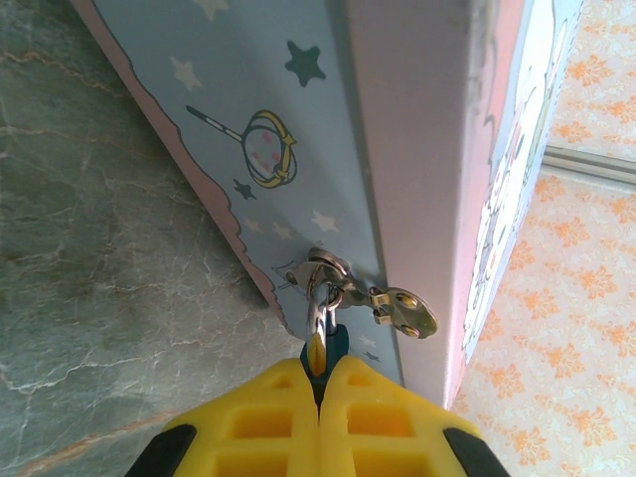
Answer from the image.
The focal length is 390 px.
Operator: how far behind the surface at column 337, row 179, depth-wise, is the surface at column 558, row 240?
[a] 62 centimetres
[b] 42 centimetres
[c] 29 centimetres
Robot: [a] 62 centimetres
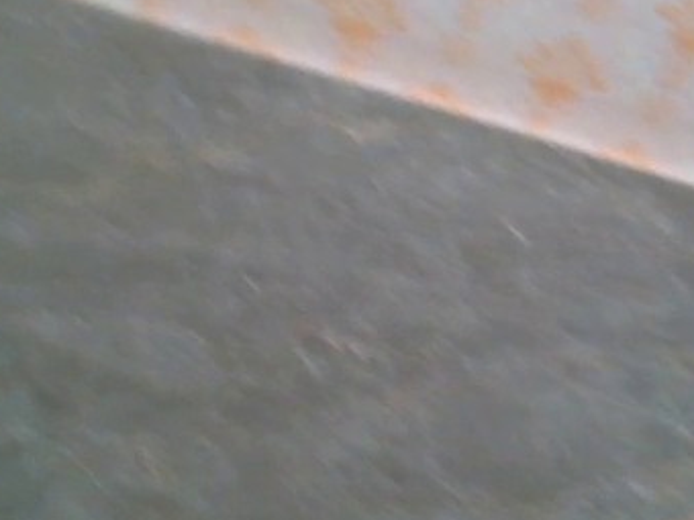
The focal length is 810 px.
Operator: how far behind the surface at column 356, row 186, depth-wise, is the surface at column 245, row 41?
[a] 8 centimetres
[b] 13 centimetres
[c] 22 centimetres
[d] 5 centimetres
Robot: [a] 8 centimetres
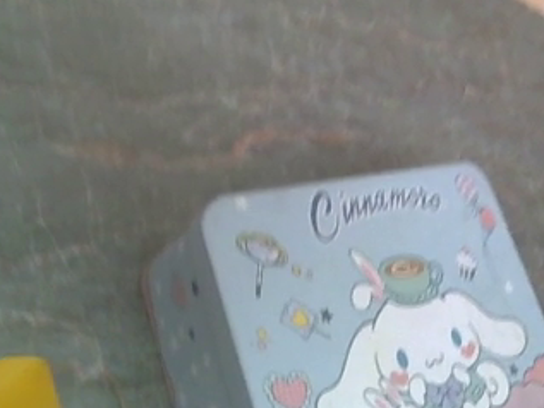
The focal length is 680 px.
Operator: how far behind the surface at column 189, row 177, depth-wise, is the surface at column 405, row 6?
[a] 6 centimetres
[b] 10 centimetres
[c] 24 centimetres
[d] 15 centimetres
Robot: [d] 15 centimetres
